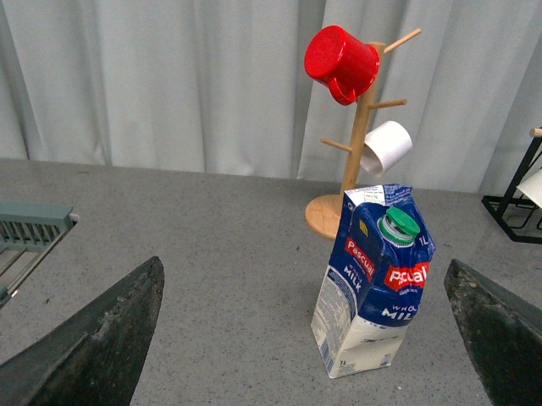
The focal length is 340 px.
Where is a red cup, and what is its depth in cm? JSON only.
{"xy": [340, 63], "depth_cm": 39.5}
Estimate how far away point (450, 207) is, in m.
0.66
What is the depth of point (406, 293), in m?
0.27
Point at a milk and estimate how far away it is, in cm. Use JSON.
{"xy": [377, 280], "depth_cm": 27.3}
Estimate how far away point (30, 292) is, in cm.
43.1
